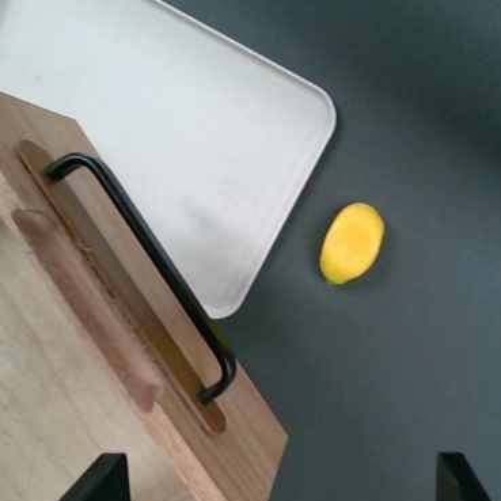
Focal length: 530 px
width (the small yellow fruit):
5.7 centimetres.
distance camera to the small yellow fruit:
51.3 centimetres.
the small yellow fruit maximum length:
8.5 centimetres.
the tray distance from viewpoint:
55.2 centimetres.
